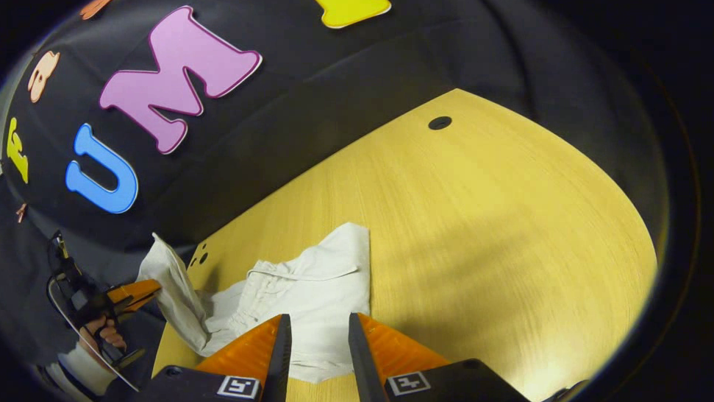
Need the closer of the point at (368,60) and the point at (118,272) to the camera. the point at (368,60)
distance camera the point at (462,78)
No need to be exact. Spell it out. fifty-one centimetres
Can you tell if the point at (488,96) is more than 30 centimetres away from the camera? yes
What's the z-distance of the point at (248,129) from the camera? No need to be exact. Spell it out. forty-eight centimetres
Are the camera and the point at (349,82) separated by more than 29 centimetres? yes
